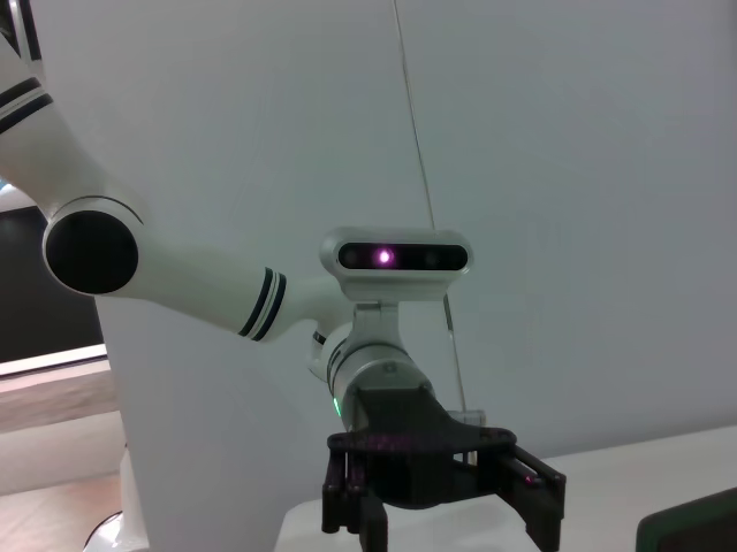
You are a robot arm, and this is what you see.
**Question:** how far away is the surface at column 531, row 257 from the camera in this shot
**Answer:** About 31 inches.

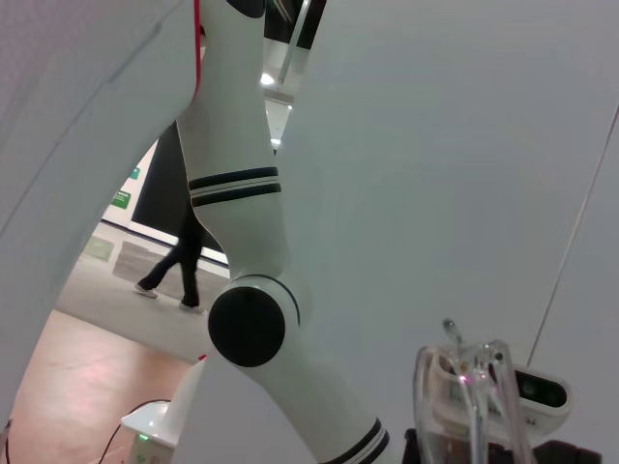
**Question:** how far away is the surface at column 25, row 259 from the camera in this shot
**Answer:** About 10 inches.

